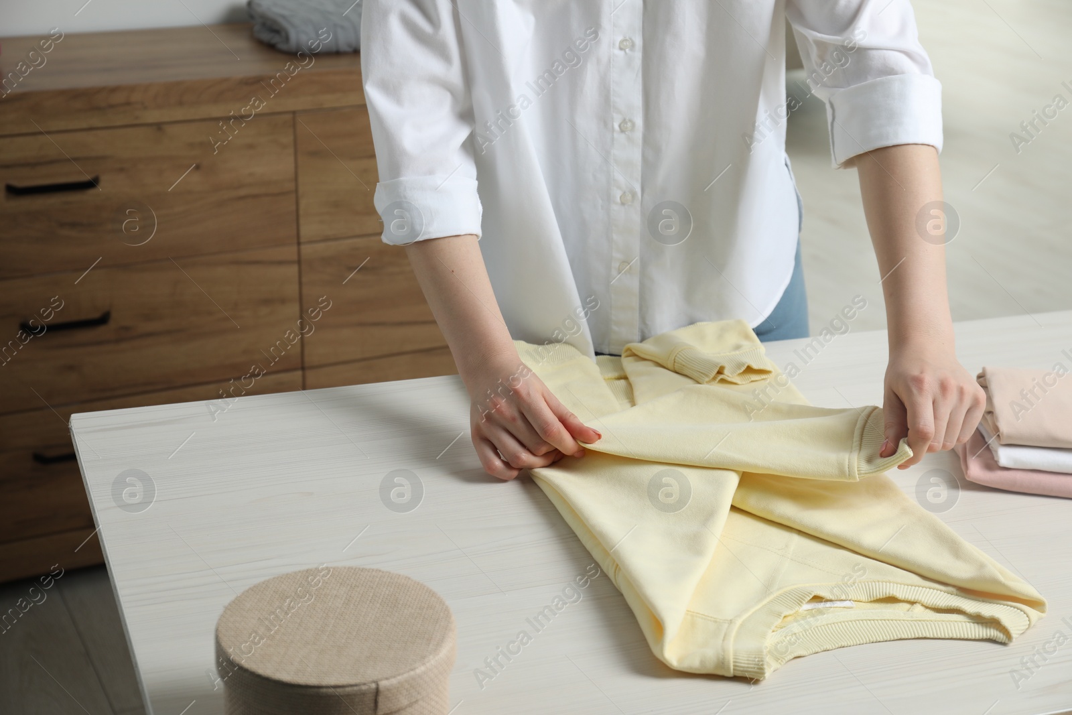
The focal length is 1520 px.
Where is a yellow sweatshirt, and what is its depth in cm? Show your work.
Location: (755, 509)
Endpoints: (514, 342), (1003, 642)
Size in the image = sqrt((1003 - 514)**2 + (642 - 342)**2) = 574 px
Actual size ~ 56.0 cm
Distance from the camera = focal length * actual size / size in the image = 1520 * 56.0 / 574 = 148.3 cm
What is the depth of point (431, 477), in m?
1.594
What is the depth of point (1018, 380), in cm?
166.9
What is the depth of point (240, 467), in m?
1.592
